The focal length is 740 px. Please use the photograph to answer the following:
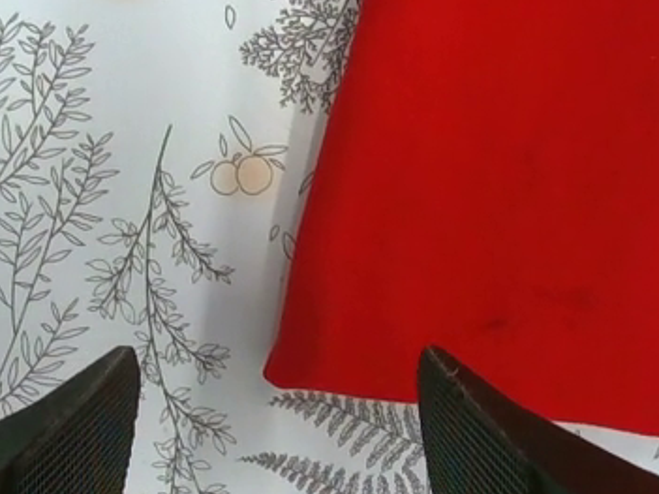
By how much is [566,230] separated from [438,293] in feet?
0.125

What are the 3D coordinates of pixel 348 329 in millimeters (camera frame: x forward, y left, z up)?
(195, -5, -22)

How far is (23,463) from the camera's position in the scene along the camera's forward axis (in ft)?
0.276

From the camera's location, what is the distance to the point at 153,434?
19.8 cm

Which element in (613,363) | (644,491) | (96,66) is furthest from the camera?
(613,363)

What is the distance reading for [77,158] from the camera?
0.617 ft

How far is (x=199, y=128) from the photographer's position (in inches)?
7.55

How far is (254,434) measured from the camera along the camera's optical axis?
0.202 meters

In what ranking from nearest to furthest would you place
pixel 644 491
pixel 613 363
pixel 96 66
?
pixel 644 491
pixel 96 66
pixel 613 363

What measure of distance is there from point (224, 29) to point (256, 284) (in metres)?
0.067

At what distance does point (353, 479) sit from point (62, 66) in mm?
136

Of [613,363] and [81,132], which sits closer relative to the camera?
[81,132]

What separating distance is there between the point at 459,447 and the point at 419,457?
9.9 centimetres

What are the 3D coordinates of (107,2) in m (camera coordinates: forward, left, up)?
(0.185, 0.056, 0.062)

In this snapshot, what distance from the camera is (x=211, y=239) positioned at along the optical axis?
0.195 meters

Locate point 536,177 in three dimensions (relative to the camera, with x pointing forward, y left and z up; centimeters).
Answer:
(19.7, -5.4, 1.8)

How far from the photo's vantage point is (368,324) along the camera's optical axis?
19.5 centimetres

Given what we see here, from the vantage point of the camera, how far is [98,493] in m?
0.115

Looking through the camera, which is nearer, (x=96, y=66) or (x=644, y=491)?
(x=644, y=491)

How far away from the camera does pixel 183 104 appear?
0.191m

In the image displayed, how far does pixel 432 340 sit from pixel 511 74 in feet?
0.236

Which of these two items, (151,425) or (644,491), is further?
(151,425)

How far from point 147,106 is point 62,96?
0.022 metres
